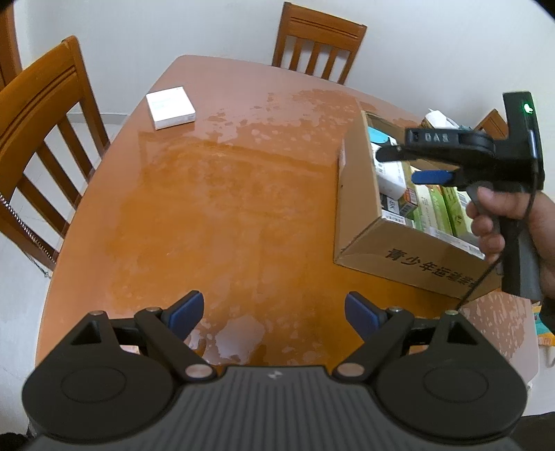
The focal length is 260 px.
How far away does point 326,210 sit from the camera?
0.370 metres

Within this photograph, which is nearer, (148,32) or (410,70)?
(148,32)

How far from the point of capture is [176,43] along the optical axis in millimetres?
946

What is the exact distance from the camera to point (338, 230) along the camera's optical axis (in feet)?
1.104

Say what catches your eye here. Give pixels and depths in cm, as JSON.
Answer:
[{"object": "wooden table", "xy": [225, 208], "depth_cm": 32.9}, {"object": "open cardboard carton", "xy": [357, 194], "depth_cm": 30.0}, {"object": "small white box", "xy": [170, 108], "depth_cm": 37.8}]

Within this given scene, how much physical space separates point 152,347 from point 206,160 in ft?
1.092

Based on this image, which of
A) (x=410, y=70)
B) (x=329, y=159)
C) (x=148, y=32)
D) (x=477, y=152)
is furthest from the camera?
(x=410, y=70)

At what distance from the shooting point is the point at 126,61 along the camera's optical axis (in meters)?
0.996

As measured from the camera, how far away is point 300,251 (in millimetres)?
325

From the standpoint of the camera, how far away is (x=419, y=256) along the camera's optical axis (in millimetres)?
278

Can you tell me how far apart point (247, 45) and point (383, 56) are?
26.22 inches

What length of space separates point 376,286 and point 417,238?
100 mm

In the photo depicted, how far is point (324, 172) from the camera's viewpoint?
0.411m

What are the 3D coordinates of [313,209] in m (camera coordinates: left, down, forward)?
(-0.054, -0.035, 0.365)

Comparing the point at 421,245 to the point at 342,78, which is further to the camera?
the point at 342,78

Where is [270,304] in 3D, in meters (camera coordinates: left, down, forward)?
(0.005, 0.079, 0.281)

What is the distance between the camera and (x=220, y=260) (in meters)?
0.293

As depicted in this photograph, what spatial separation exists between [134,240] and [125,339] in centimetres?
22.6
